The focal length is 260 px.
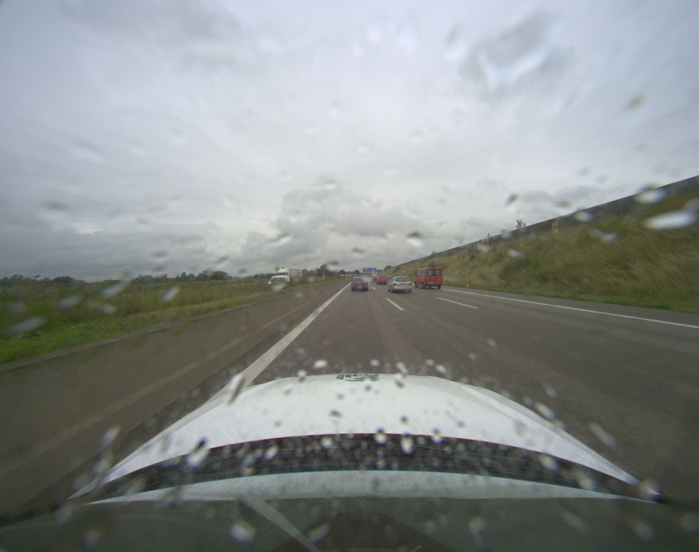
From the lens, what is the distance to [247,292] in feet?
33.9

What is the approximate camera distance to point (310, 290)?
539 inches

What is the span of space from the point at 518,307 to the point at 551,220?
3004 centimetres

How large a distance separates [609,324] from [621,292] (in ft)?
38.9

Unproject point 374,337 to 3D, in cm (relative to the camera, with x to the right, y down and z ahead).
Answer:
(52, 155, 654)

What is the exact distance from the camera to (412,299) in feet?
53.4

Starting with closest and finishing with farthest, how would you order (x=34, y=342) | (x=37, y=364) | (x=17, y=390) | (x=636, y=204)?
(x=17, y=390)
(x=37, y=364)
(x=34, y=342)
(x=636, y=204)

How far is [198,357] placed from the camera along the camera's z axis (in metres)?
3.90

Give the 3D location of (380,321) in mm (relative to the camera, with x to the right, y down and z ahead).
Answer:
(868, 1534, 8551)

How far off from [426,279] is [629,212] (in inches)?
755

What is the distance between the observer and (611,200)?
25840mm

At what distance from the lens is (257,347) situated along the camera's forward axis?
226 inches

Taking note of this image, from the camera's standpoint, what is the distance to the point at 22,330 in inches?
130

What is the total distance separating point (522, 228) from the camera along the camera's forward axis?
131ft

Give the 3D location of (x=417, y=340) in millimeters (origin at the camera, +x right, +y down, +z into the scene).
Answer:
(1491, 1532, 6177)

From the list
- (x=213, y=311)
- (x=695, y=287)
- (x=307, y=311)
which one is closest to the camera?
(x=213, y=311)

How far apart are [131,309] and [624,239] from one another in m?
30.5

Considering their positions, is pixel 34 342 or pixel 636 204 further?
pixel 636 204

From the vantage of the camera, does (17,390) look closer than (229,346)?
Yes

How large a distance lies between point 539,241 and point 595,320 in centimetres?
3015

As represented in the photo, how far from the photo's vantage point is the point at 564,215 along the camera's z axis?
31803mm

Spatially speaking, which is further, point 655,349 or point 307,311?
point 307,311

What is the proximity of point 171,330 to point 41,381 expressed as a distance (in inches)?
57.1
